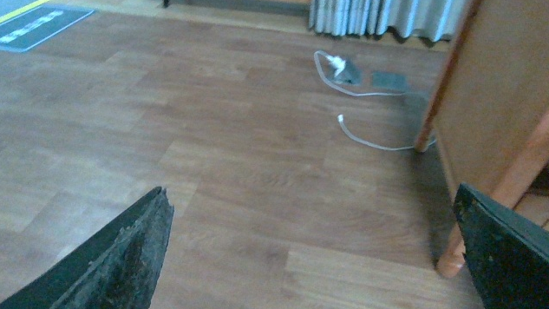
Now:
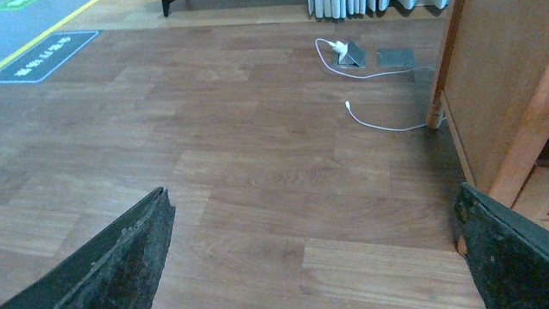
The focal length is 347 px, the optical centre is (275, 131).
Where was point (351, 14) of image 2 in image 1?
[349, 33]
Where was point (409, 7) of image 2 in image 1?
[405, 36]
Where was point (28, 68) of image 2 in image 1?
[12, 36]
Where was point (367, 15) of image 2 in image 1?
[364, 36]
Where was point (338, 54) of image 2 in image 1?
[335, 69]
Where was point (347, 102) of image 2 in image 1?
[340, 116]
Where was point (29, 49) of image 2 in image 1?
[15, 17]
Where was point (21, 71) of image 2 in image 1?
[4, 38]
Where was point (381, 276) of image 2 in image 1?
[361, 286]
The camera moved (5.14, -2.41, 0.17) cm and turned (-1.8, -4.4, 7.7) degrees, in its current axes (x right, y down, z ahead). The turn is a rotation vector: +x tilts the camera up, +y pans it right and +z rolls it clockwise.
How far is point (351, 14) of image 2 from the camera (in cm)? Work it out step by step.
In image 1: (349, 33)
Lens distortion: small
With the camera's turn undone = (349, 33) rotated by (1.8, 4.4, -7.7) degrees = (363, 8)
Parallax in x = 363 - 351 = 12 px
Pixels from centre = 363 - 275 = 88 px
Depth = (focal length * move right - pixels from centre * move ahead) / parallax = (347 * 5.14 - 88 * 0.17) / 12 = (1783.58 - 14.96) / 12 = 1768.62 / 12 = 147.4 cm
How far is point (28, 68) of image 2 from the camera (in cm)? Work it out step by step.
In image 1: (12, 36)
Lens distortion: small
With the camera's turn undone = (12, 36) rotated by (1.8, 4.4, -7.7) degrees = (40, 62)
Parallax in x = 40 - 28 = 12 px
Pixels from centre = 40 - 275 = -235 px
Depth = (focal length * move right - pixels from centre * move ahead) / parallax = (347 * 5.14 - (-235) * 0.17) / 12 = (1783.58 - (-39.95)) / 12 = 1823.53 / 12 = 152.0 cm
